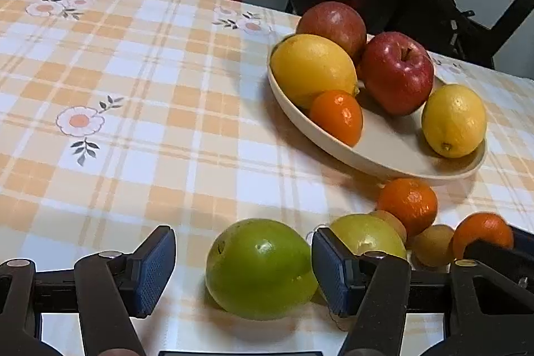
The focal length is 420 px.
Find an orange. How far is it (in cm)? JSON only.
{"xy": [410, 201], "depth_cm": 22.6}
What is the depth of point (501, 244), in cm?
18.0
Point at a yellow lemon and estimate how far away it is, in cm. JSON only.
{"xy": [453, 118], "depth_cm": 28.6}
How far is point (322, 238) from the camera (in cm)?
13.5
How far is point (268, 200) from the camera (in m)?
0.24
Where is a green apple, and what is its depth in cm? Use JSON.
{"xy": [260, 274], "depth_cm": 15.7}
